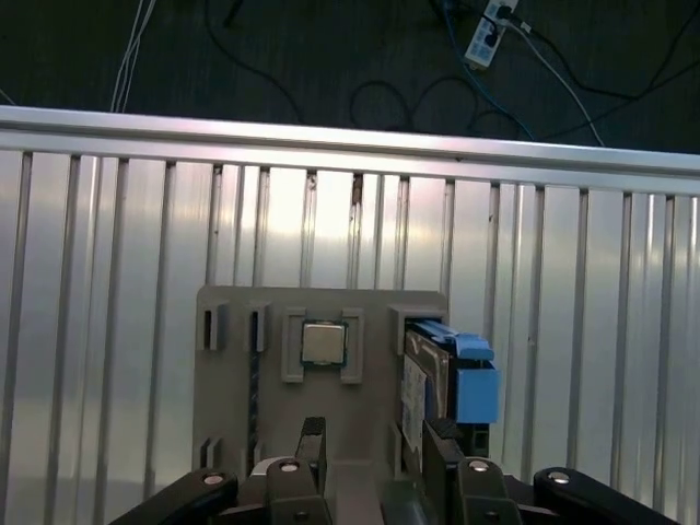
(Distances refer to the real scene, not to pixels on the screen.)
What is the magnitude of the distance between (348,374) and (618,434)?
24.6 cm

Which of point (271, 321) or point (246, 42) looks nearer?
point (271, 321)

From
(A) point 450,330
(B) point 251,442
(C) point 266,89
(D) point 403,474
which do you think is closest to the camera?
(A) point 450,330

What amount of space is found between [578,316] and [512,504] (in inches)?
13.05

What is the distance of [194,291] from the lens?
0.365 m

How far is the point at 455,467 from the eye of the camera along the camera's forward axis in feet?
0.365

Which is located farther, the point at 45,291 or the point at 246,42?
the point at 246,42

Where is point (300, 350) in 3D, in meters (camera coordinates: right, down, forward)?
(-0.039, 0.066, 0.349)

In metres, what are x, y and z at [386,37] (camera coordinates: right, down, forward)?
(0.110, -0.663, 1.234)

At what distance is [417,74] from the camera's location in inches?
48.77

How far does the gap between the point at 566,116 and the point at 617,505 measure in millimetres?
1394

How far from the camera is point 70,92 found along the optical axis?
1209 mm

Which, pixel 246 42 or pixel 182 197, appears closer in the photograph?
pixel 182 197

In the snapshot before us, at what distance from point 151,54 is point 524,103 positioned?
107.9 centimetres

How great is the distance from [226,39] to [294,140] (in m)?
1.051

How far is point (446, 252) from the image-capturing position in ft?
1.238

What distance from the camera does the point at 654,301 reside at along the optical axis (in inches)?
14.90

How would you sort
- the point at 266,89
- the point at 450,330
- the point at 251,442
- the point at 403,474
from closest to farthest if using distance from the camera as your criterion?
the point at 450,330 → the point at 403,474 → the point at 251,442 → the point at 266,89

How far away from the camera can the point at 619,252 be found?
0.379 metres

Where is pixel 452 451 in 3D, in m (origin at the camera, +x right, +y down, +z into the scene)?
(0.029, 0.051, 0.121)

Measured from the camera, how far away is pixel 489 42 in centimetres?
123.3

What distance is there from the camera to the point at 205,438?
0.354 meters

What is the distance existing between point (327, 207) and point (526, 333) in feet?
0.668
